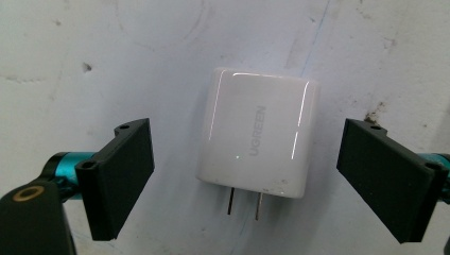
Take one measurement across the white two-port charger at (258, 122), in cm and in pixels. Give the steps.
Physical span ~ 4.8 cm
Opposite edges: (249, 189), (266, 74)
Apparent span = sqrt((266 - 249)**2 + (189 - 74)**2) = 116 px
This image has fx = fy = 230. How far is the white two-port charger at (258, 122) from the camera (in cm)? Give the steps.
Distance from the camera = focal length * physical span / apparent span = 230 * 4.8 / 116 = 9.5 cm
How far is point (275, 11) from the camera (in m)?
0.122
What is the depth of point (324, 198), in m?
0.118
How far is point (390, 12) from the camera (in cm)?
11.5
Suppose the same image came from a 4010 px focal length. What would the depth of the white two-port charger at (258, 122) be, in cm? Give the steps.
Distance from the camera = focal length * physical span / apparent span = 4010 * 4.8 / 116 = 165.9 cm
